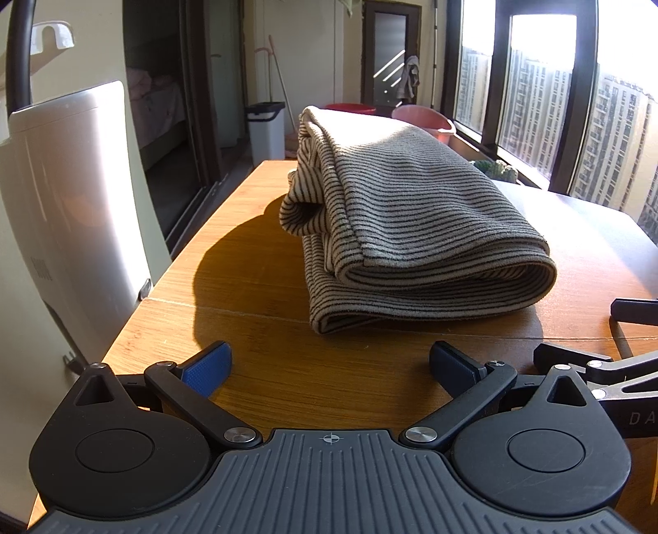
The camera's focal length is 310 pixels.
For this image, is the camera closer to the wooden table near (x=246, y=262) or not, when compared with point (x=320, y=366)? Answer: No
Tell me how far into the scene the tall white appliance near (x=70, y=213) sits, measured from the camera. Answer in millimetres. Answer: Estimated at 178 millimetres.
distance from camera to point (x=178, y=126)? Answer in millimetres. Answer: Around 1949 millimetres.
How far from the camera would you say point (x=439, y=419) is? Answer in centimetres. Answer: Somewhere near 6.5 centimetres.
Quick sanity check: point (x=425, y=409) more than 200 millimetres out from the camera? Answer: No
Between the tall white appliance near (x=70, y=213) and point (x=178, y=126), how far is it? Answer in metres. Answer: Best guess: 2.259 metres.
